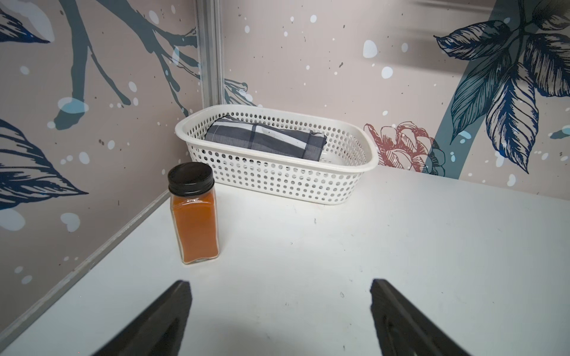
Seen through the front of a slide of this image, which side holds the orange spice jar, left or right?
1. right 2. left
2
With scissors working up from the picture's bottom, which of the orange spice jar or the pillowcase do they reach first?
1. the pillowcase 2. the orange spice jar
2
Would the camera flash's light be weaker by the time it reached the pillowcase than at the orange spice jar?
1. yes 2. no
1
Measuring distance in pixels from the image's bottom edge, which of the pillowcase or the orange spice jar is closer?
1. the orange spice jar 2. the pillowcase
1
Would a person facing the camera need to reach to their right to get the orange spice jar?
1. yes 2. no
1
